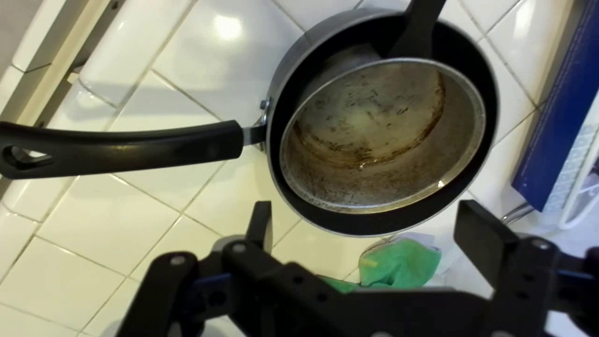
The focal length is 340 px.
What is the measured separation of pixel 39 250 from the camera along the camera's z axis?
369 mm

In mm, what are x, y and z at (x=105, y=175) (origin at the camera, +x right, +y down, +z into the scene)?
(-195, 5, 340)

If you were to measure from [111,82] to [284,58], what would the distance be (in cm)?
15.3

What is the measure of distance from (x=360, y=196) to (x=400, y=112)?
0.09 metres

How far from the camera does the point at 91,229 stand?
0.37m

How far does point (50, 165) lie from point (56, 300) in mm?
278

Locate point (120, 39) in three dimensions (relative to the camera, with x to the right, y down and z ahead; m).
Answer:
(-0.151, -0.109, 0.285)

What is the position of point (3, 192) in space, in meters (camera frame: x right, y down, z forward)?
(-0.297, 0.021, 0.342)

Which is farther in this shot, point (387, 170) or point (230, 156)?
point (387, 170)

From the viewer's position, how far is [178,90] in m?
0.31

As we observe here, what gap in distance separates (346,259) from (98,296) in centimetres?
30.6

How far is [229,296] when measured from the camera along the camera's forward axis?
11.4 cm

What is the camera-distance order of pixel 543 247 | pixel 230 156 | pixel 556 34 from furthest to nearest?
pixel 556 34 > pixel 230 156 > pixel 543 247

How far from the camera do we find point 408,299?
0.305ft

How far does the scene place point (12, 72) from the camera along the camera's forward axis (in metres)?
0.34

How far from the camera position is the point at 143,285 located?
96 millimetres

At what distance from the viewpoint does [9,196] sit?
0.34m

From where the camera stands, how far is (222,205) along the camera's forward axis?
37.7cm

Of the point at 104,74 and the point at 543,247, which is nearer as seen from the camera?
the point at 543,247

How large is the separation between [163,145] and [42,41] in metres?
0.21

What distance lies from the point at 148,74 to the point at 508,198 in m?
0.44

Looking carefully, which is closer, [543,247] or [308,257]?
[543,247]

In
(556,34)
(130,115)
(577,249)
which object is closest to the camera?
(130,115)
